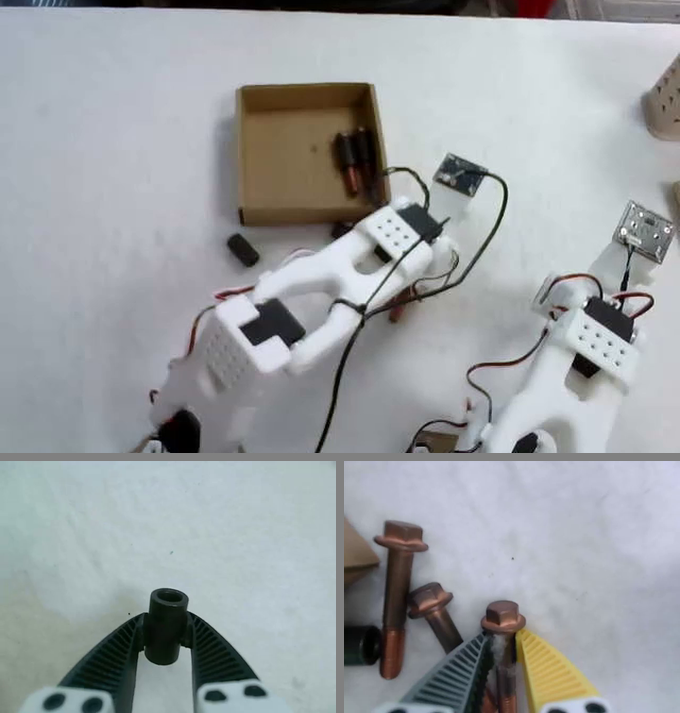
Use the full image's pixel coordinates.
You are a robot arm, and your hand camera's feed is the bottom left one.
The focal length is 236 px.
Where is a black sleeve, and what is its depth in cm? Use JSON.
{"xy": [166, 611], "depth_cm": 11.2}
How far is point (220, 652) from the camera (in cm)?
9.7
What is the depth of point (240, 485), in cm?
16.4
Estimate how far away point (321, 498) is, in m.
0.17
